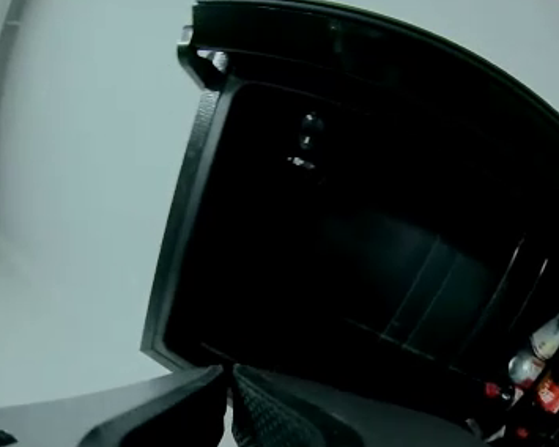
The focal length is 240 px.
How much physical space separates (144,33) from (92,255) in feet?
2.479

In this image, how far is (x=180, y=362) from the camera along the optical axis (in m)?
0.242

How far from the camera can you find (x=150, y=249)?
0.615 meters

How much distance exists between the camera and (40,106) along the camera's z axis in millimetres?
644

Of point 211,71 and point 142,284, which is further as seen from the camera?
point 142,284

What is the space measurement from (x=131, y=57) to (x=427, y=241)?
2.984 feet

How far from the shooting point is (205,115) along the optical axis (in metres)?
0.199

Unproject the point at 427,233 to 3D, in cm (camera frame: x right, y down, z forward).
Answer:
(28.8, 1.6, 44.0)

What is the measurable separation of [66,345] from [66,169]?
0.686 meters

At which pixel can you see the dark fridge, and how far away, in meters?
(405, 214), 0.440 meters

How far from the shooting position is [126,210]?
616mm

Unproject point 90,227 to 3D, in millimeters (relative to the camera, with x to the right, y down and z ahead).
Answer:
(-638, 4, 653)

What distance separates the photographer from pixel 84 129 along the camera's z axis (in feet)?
2.018

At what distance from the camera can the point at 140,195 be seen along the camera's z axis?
0.603 m

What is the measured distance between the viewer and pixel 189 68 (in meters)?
0.173

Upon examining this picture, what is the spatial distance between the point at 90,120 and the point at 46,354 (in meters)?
0.973

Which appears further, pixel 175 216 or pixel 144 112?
pixel 144 112

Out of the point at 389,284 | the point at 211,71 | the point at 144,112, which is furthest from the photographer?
the point at 144,112
